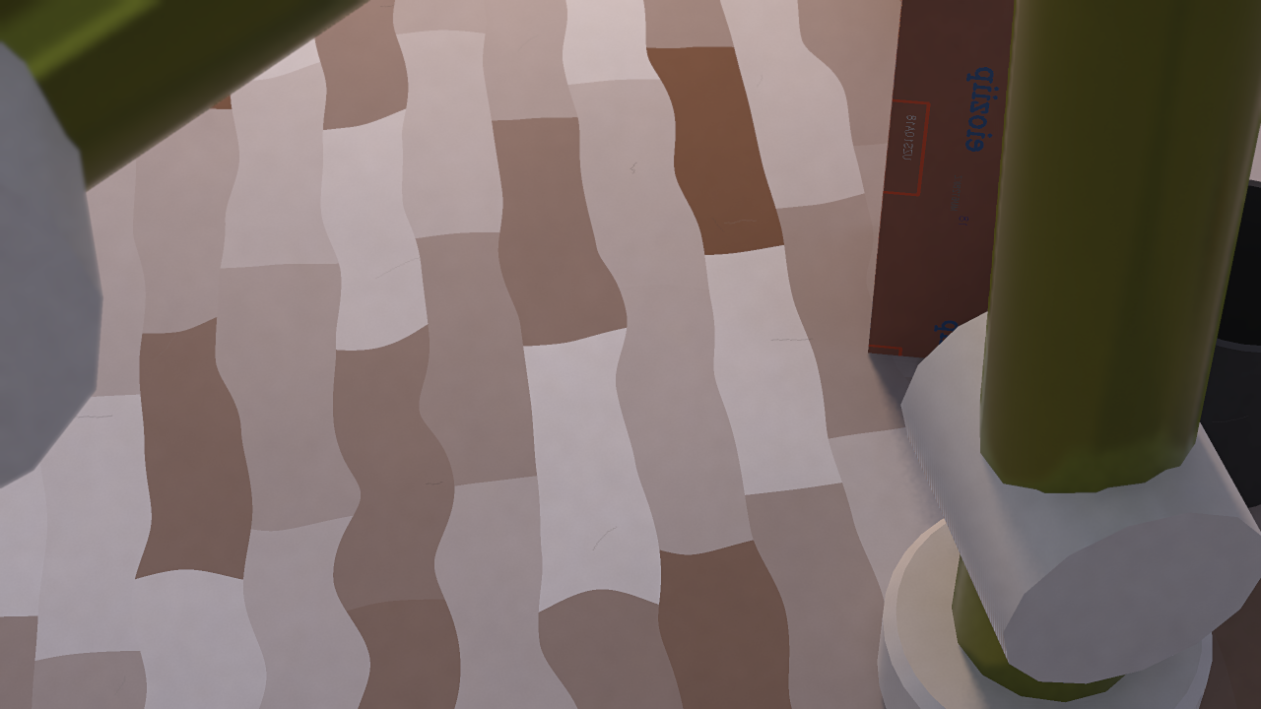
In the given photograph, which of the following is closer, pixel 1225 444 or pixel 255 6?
pixel 255 6

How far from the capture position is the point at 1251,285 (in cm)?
84.9

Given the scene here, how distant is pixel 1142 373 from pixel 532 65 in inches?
16.99

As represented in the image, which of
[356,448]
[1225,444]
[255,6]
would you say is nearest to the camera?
[255,6]

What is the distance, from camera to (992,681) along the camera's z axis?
2.442ft

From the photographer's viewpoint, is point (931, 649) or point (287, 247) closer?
point (931, 649)

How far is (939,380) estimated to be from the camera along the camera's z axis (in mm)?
704

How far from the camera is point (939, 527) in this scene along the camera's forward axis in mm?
785

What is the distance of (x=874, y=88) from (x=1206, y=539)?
36.1 centimetres

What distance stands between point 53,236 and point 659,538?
540 mm

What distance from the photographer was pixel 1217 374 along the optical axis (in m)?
0.78

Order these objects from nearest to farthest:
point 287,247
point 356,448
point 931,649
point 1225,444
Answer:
point 931,649
point 1225,444
point 356,448
point 287,247

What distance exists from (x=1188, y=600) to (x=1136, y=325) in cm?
12.1

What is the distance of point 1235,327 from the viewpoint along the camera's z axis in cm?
86.8

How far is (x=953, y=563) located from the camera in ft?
2.54

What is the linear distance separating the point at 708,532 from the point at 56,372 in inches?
20.66

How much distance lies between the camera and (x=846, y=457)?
84.9cm

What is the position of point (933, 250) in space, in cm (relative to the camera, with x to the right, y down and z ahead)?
(10.8, -3.7, 83.3)

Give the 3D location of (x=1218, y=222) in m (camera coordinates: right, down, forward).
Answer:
(0.147, -0.033, 0.581)

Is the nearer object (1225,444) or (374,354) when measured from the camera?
(1225,444)

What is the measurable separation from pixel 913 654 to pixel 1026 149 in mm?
230

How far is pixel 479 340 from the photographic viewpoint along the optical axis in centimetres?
88.8

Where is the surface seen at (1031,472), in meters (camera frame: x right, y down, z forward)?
(0.114, 0.033, 0.660)
